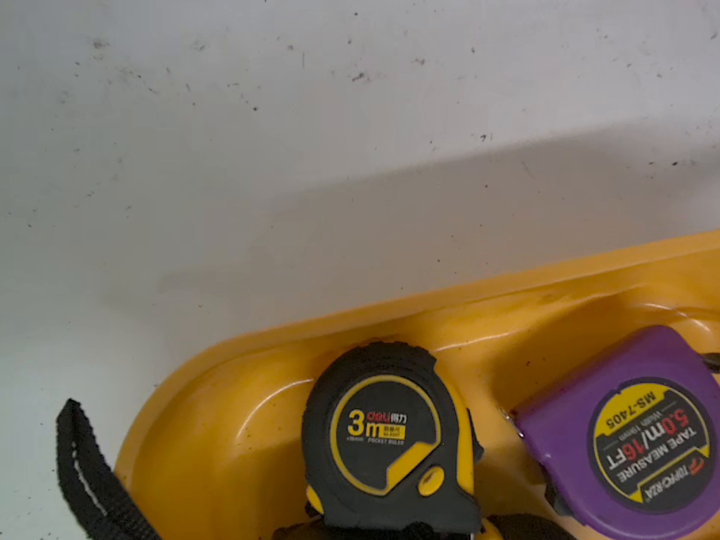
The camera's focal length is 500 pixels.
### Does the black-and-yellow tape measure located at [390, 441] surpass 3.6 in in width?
no

